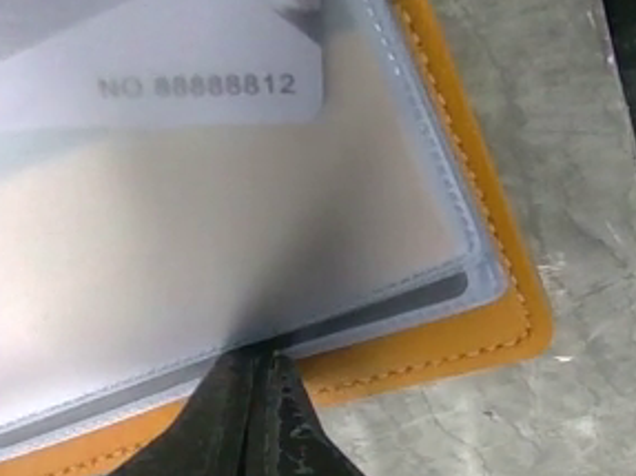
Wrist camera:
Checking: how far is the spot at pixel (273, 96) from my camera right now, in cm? 12.1cm
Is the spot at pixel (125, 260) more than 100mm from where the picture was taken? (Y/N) Y
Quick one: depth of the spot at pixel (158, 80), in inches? 4.7in
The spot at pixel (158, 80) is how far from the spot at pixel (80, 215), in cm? 2.5cm
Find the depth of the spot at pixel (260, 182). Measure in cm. 12.8cm
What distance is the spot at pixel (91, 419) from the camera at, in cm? 15.6cm
